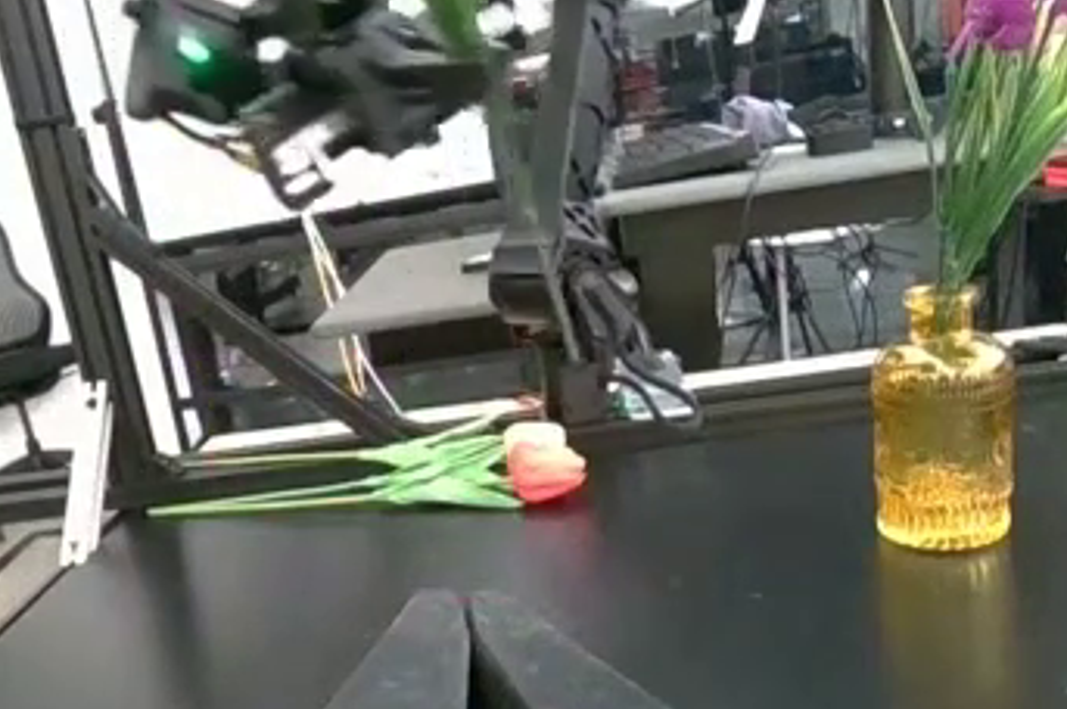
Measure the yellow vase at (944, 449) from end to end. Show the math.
True size ≈ 13.1 cm
Endpoints: (944, 290), (944, 548)
Size in the image = 548 - 290 = 258 px
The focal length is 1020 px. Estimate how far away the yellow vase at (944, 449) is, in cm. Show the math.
Depth = focal length * true size / size in the image = 1020 * 13.1 / 258 = 51.8 cm
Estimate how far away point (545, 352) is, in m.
0.739
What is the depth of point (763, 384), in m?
0.788
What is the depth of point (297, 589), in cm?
62.0
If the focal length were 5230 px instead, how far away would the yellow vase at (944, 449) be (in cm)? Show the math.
Depth = focal length * true size / size in the image = 5230 * 13.1 / 258 = 265.6 cm
